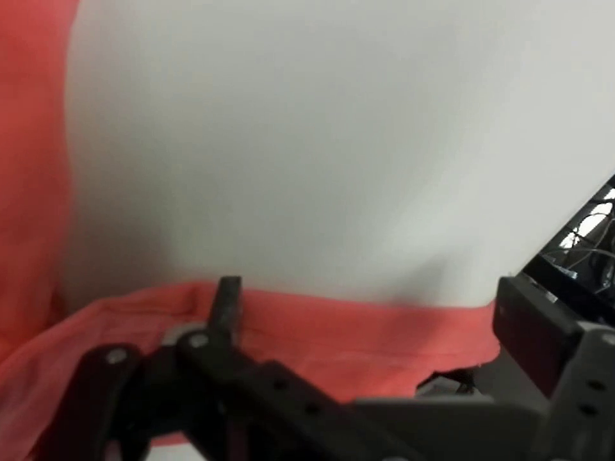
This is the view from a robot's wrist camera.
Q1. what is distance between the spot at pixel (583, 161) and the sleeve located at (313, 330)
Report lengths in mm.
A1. Looks like 118 mm.

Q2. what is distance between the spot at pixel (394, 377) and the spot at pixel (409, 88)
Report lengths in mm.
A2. Looks like 110 mm.

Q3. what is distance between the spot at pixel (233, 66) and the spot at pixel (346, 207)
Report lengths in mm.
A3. Looks like 62 mm.

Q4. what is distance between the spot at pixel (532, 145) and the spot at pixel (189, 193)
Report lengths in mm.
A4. Looks like 121 mm.

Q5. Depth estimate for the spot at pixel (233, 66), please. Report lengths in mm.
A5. 136 mm.

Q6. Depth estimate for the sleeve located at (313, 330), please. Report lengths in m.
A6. Somewhere near 0.181 m.

